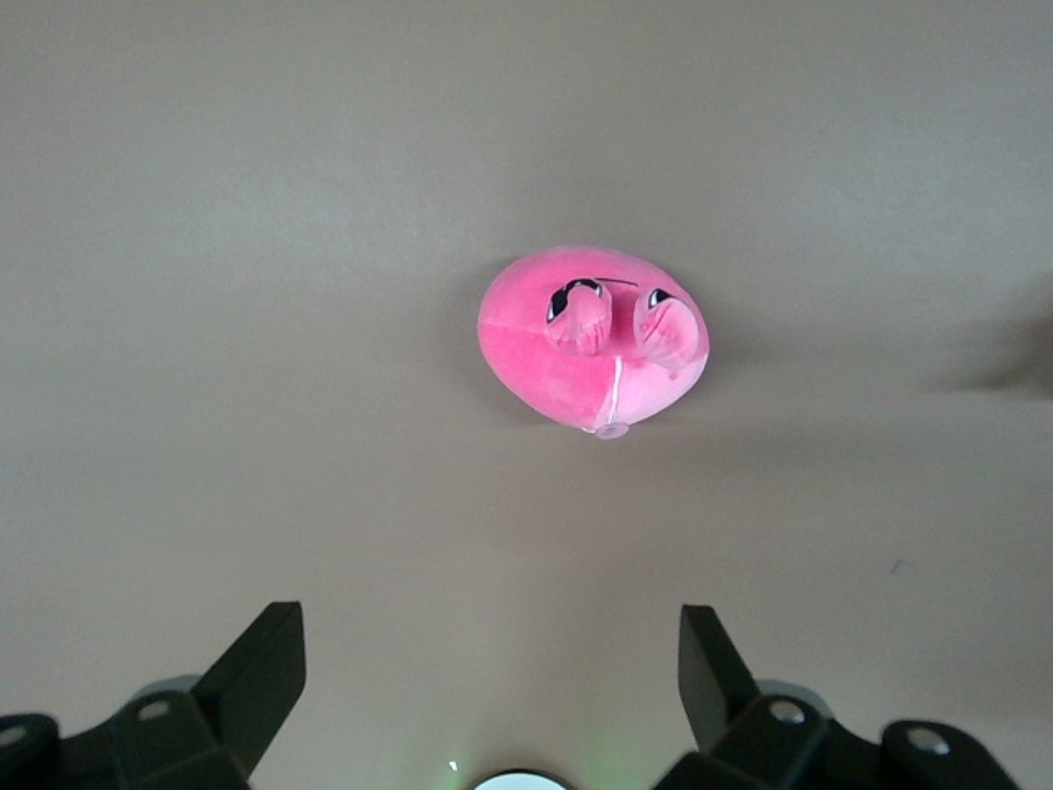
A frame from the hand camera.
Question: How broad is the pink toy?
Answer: 165 millimetres

